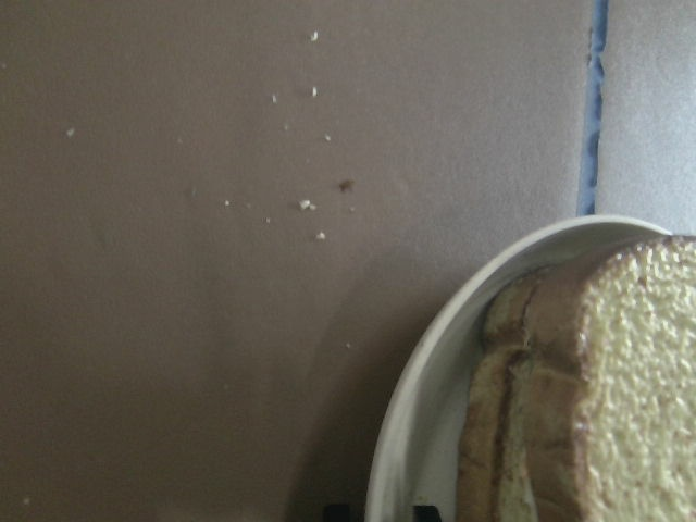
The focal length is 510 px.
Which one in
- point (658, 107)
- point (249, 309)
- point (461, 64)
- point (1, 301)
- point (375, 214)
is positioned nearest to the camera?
point (1, 301)

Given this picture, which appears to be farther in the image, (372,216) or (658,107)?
(658,107)

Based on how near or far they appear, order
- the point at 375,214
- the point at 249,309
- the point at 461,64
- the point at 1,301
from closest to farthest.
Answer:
the point at 1,301 → the point at 249,309 → the point at 375,214 → the point at 461,64

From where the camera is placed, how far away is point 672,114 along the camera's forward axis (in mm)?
242

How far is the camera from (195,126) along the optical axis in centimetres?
14.7

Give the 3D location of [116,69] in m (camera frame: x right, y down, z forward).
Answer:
(-0.064, -0.054, 0.140)

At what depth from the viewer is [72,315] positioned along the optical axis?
0.13 metres

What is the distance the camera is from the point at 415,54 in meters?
0.18

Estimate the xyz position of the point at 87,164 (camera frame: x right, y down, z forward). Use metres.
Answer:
(-0.070, -0.026, 0.135)

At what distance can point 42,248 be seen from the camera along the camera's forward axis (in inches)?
5.08

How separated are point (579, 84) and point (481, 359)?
13.1cm

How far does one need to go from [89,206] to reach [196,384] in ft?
0.18

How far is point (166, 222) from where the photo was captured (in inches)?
5.60

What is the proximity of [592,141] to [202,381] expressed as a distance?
0.18 meters

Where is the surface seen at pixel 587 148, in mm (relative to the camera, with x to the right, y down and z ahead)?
(102, -49, 216)

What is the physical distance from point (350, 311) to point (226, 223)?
4.8 cm

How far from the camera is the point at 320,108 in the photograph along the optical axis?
0.17m

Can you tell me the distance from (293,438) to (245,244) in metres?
0.06

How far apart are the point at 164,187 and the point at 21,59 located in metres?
0.05

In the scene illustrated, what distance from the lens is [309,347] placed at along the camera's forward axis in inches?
6.18

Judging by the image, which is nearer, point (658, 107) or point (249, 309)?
point (249, 309)

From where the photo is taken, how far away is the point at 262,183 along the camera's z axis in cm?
15.5

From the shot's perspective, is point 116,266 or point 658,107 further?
point 658,107
